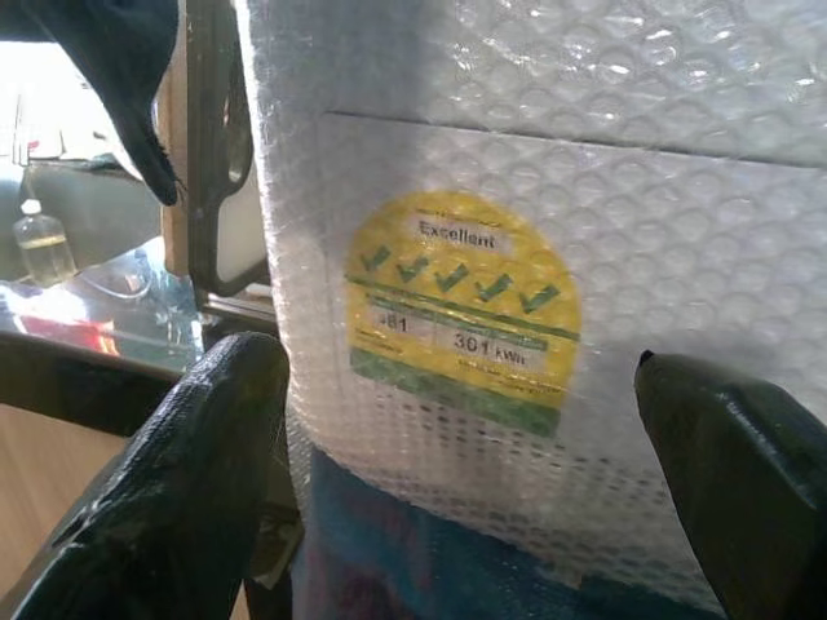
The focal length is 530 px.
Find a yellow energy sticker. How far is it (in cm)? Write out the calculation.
Position in the image: (459, 304)
Endpoints: (348, 261), (579, 338)
Apparent size = sqrt((579 - 348)^2 + (338 - 261)^2) = 243 px
Actual size ≈ 8.0 cm
Depth = focal length * actual size / apparent size = 530 * 8.0 / 243 = 17.4 cm
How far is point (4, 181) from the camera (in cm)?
89.4
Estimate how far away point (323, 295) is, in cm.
19.8
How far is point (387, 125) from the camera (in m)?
0.145
